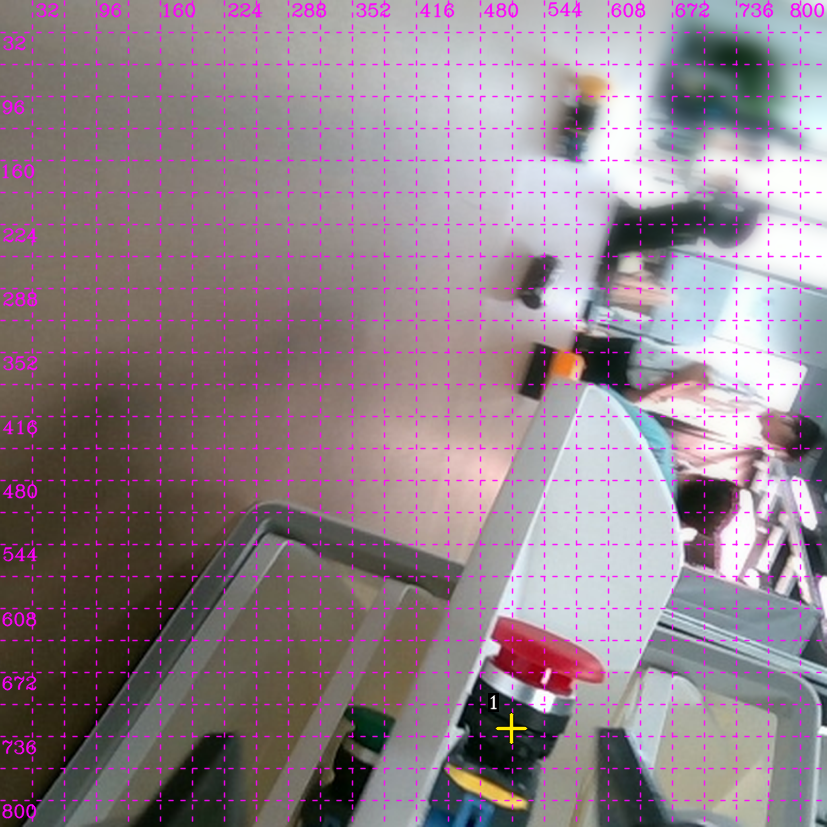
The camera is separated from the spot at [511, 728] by 20.7 centimetres.
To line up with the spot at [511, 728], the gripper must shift right.
